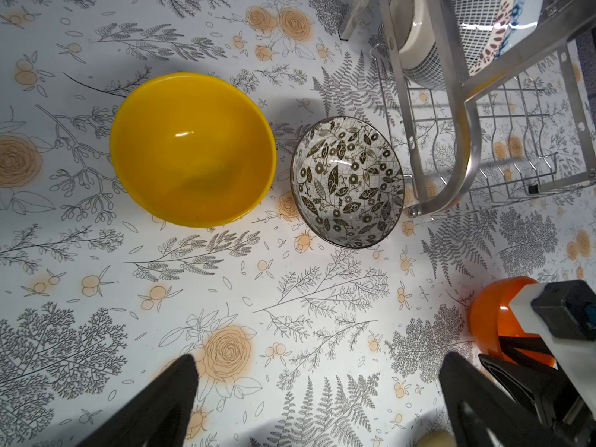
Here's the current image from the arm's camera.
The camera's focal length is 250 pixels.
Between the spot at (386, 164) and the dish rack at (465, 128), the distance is 91 millimetres.
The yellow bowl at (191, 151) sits 232 millimetres from the camera.
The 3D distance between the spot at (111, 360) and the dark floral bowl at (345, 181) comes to 257 millimetres.
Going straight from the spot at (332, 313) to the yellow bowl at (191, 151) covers 203 millimetres.
